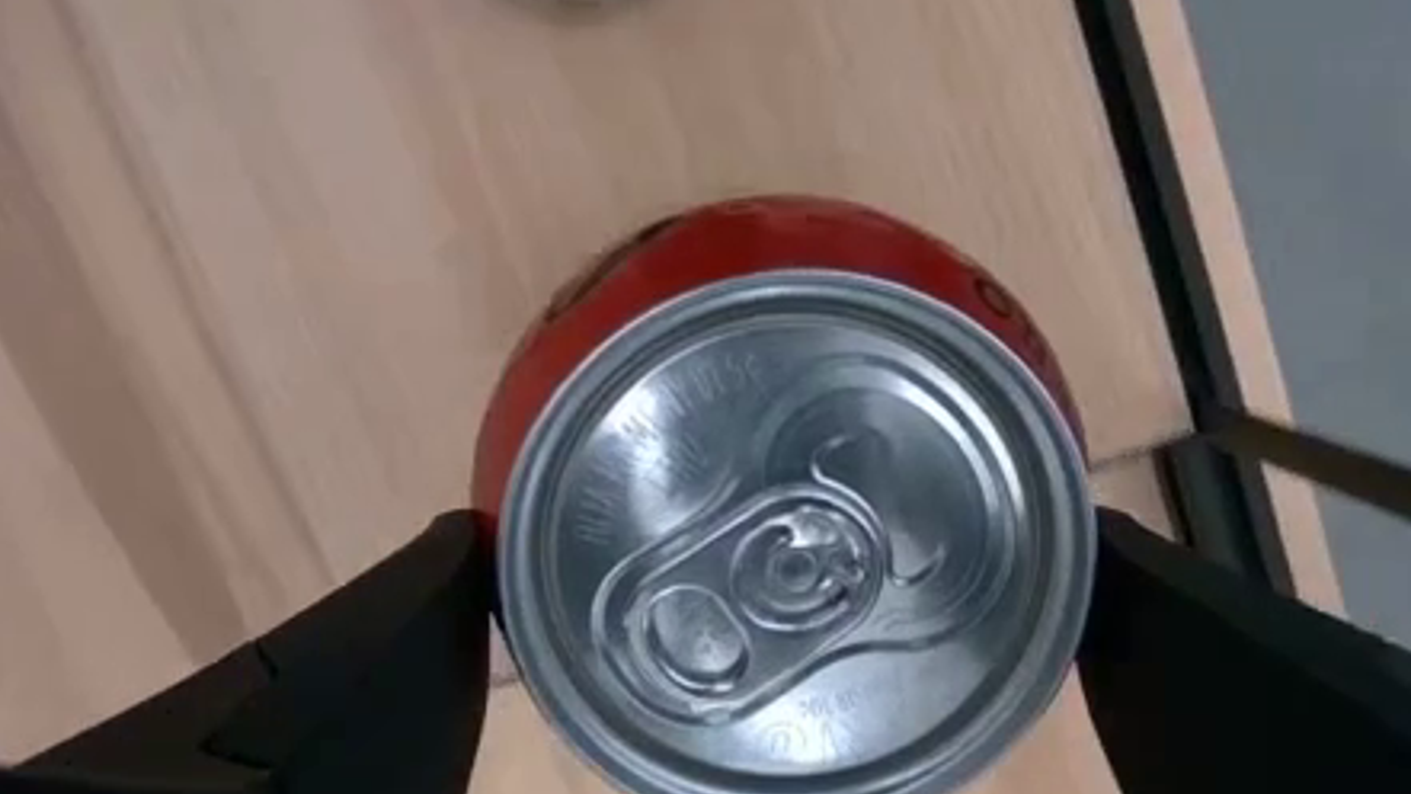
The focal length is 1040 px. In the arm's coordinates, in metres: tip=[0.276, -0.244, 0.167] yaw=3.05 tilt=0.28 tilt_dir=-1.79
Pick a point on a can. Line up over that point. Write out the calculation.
Can: at (785, 507)
Spot straight below the gripper: (800, 551)
Offset right in the image ≈ -0.004 m
Offset up in the image ≈ 0.007 m
Image right, in the arm's axes = (cos(yaw), sin(yaw)) = (cos(3.05), sin(3.05)) = (-0.996, 0.091)
Image up, in the arm's axes = (-sin(yaw), cos(yaw)) = (-0.091, -0.996)
Move = offset right × image right + offset up × image up = -0.004 × (-0.996, 0.091) + 0.007 × (-0.091, -0.996) = (0.003, -0.007) m
Target = tip + move = (0.276, -0.244) + (0.003, -0.007) = (0.279, -0.251) m
Distance to move = √(0.003² + (-0.007)²) = 0.008 m
Lined up already (within 0.02 m)? 0.008 < 0.02, so yes
